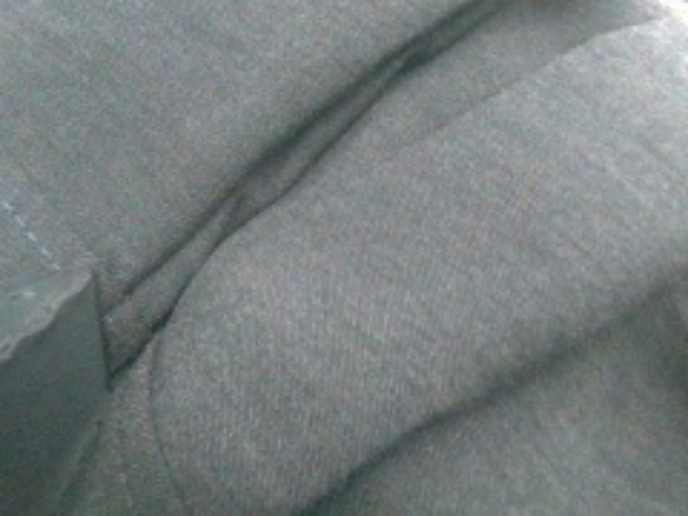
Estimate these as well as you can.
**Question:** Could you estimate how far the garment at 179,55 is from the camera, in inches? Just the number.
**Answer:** 4.2

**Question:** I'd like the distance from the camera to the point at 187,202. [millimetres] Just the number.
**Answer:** 96

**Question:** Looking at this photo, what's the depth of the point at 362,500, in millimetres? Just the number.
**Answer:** 84

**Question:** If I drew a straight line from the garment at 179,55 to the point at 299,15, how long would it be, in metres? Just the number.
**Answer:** 0.022

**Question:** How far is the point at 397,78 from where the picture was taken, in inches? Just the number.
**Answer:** 4.2

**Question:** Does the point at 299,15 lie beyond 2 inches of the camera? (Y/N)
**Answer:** Y.

